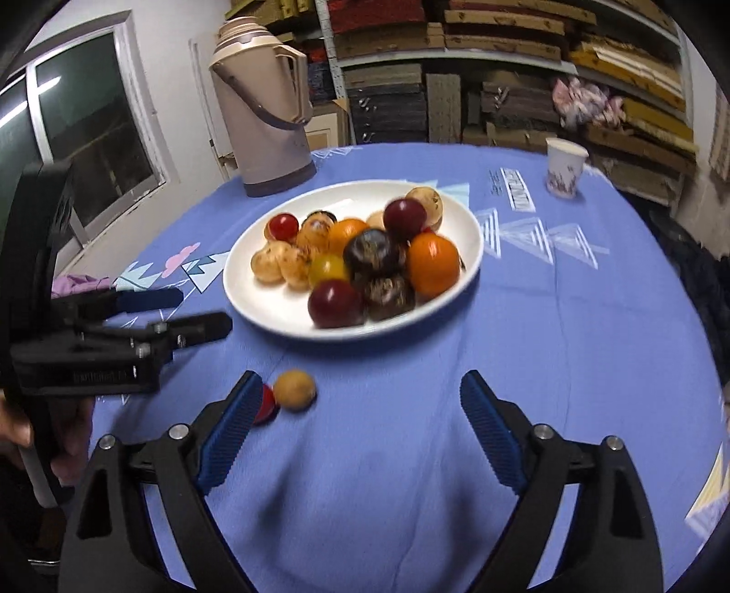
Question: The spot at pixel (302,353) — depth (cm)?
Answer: Approximately 21.6cm.

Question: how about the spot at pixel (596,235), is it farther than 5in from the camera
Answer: Yes

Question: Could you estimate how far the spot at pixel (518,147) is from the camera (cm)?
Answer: Its depth is about 101.1cm.

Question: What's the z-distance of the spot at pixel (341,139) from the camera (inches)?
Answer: About 49.1in.

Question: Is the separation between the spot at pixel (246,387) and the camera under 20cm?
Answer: Yes

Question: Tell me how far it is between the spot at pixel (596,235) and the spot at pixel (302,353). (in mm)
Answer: That's roughly 375mm.

